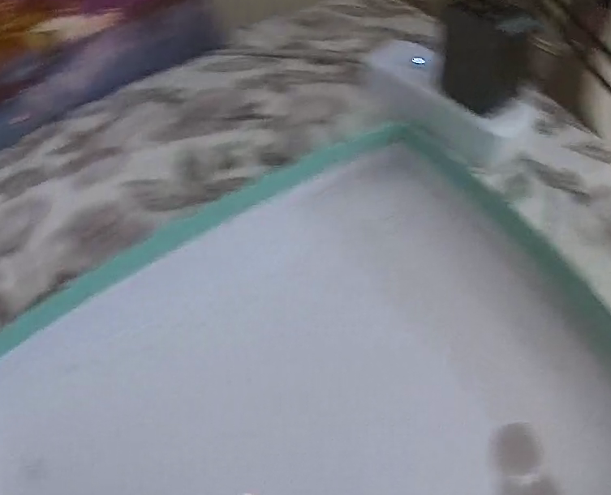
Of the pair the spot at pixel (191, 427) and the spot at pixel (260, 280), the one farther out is the spot at pixel (260, 280).
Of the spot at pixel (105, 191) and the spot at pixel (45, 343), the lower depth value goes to the spot at pixel (45, 343).
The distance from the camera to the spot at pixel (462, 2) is 24.7 cm.
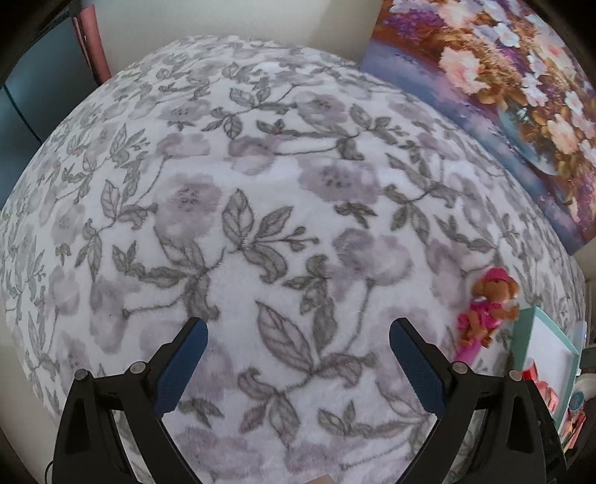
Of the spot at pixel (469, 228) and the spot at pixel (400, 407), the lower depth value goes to the spot at pixel (400, 407).
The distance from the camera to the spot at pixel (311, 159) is 19.6 cm.
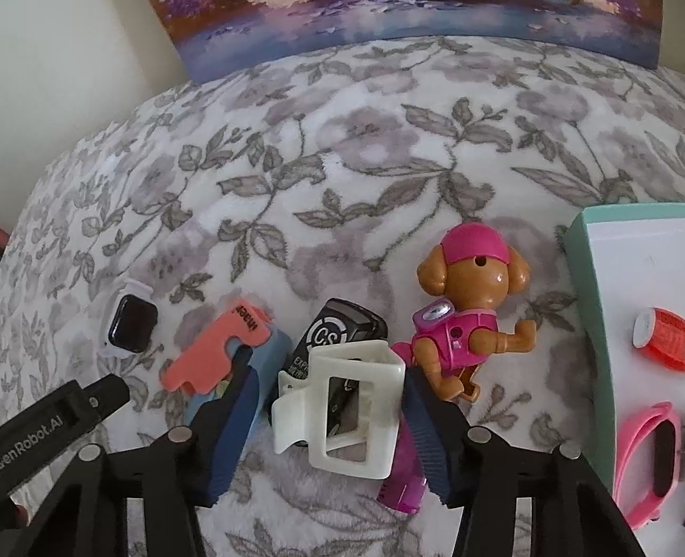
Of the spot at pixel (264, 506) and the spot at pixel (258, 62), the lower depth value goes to the spot at pixel (264, 506).
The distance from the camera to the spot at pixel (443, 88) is 21.6 cm.
